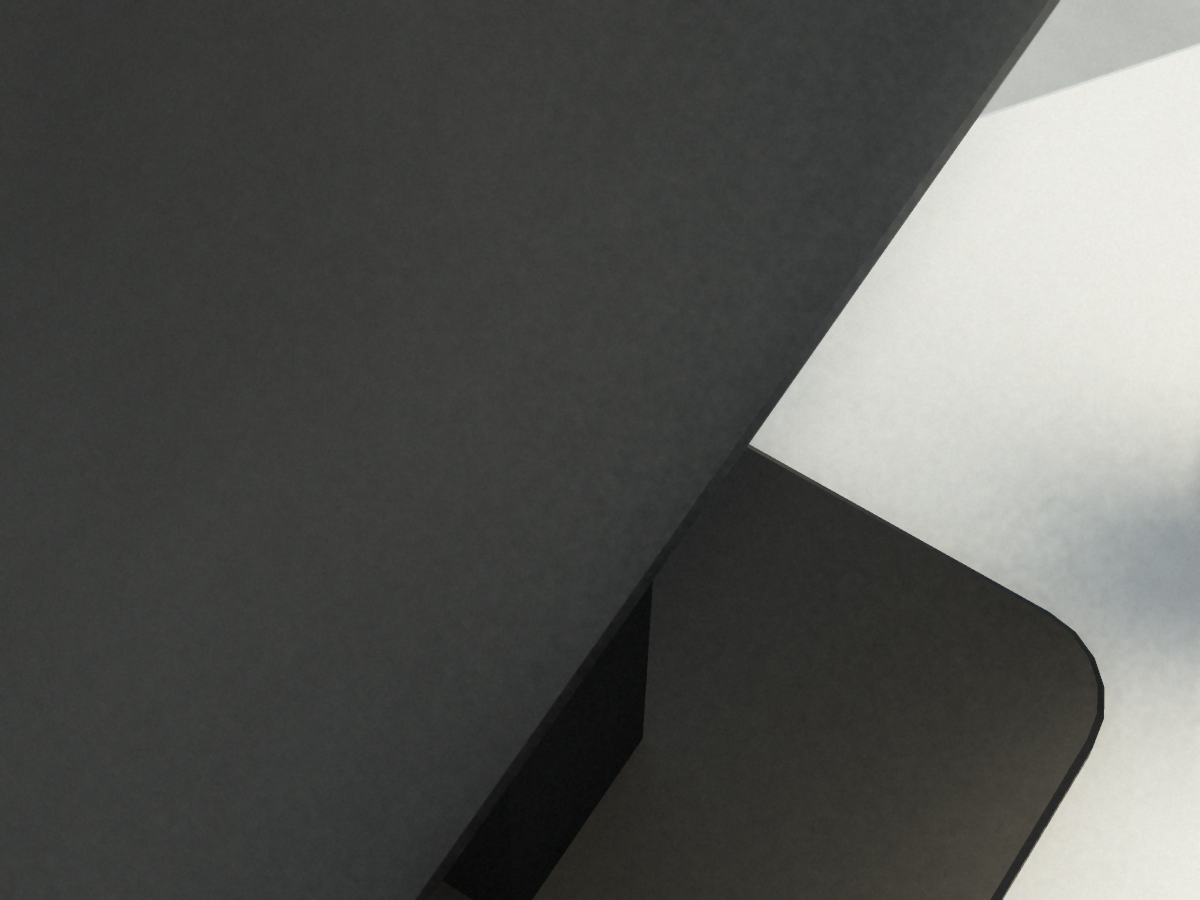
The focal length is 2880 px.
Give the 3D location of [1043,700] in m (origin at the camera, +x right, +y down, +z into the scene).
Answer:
(0.106, 0.060, 0.686)

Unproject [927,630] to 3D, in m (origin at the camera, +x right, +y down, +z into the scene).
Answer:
(0.079, 0.044, 0.694)

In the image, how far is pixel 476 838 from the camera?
2.040ft

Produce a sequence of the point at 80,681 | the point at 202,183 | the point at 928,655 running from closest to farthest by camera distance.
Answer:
the point at 202,183 → the point at 80,681 → the point at 928,655

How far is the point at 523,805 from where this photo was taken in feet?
1.978

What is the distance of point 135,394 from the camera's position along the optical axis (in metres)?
0.298

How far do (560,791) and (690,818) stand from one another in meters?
0.053

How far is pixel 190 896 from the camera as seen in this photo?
39.9 centimetres

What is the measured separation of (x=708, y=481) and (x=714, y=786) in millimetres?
139

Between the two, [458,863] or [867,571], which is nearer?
[458,863]

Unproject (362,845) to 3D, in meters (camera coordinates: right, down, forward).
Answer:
(-0.038, 0.064, 0.466)

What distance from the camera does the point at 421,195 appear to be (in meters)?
0.342

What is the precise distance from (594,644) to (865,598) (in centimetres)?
17.1

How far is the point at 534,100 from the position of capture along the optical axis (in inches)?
14.19

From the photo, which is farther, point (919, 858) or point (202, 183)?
point (919, 858)

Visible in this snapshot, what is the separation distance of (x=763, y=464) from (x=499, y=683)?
0.234 m

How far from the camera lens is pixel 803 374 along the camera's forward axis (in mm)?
739

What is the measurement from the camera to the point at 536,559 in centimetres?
47.2

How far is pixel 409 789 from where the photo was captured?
1.556ft

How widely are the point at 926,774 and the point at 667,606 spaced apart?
0.074 meters

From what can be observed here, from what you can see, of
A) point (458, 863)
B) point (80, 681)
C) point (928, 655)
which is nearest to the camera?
point (80, 681)

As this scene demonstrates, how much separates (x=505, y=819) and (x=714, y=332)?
0.144 metres
